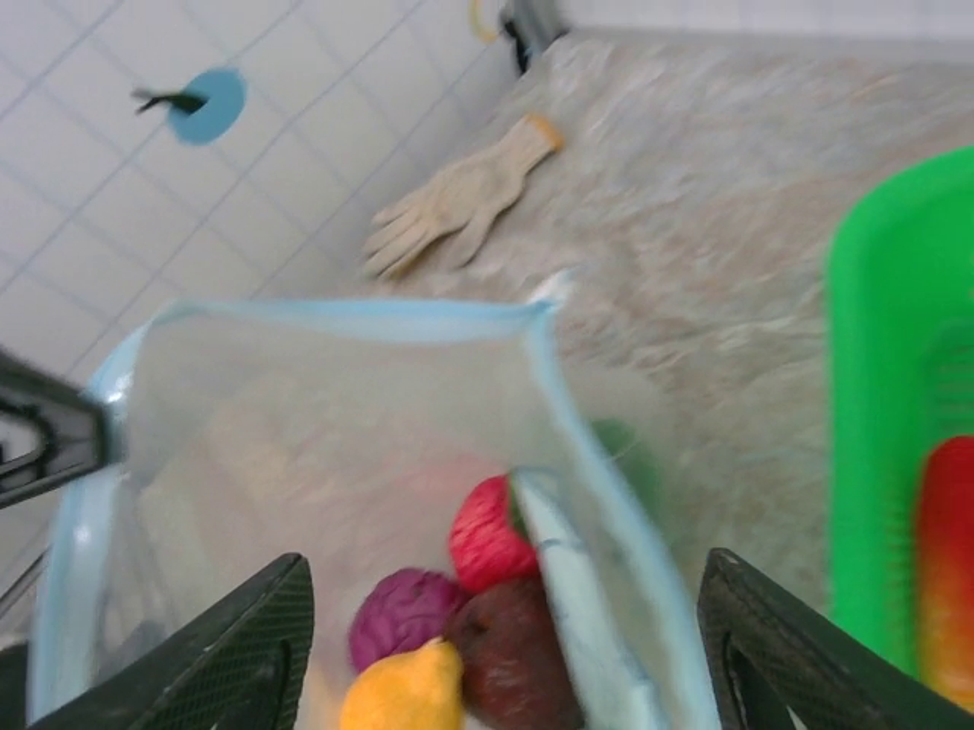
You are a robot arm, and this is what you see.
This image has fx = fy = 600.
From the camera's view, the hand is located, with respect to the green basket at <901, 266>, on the left.
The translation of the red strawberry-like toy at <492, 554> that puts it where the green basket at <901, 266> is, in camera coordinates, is 204 mm to the right, 149 mm up and 22 mm back.
